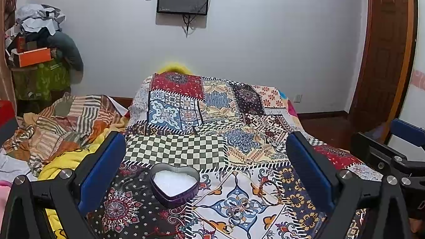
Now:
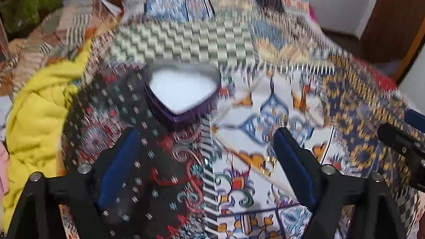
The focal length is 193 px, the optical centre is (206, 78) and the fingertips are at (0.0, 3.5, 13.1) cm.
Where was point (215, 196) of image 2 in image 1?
out of view
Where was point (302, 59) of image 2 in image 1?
[262, 159]
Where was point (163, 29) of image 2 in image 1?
[162, 141]
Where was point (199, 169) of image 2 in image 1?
[183, 228]
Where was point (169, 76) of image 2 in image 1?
[166, 175]
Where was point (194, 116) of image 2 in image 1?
[182, 200]
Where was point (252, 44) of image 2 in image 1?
[224, 153]
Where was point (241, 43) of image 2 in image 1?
[216, 152]
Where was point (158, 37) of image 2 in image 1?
[159, 146]
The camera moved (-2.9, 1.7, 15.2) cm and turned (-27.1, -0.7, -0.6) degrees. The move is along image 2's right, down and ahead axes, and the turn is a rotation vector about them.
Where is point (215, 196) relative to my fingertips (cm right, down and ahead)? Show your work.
In image 1: out of view, so can't triangulate
Depth ≈ 15.4 cm
Right of the camera ≈ 0.9 cm
Down from the camera ≈ 10.9 cm
Offset = (right, down, depth) − fingertips = (0.9, 10.9, 15.4) − (0.0, 3.5, 13.1) = (0.9, 7.4, 2.3) cm
Between the fingers? no
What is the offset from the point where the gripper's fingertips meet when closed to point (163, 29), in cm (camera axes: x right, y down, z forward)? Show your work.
In image 1: (162, 141)
Lens distortion: too large to triangulate
Depth ≈ 33.4 cm
Right of the camera ≈ -7.7 cm
Down from the camera ≈ -8.8 cm
Offset = (right, down, depth) − fingertips = (-7.7, -8.8, 33.4) − (0.0, 3.5, 13.1) = (-7.7, -12.3, 20.3) cm
Between the fingers? no
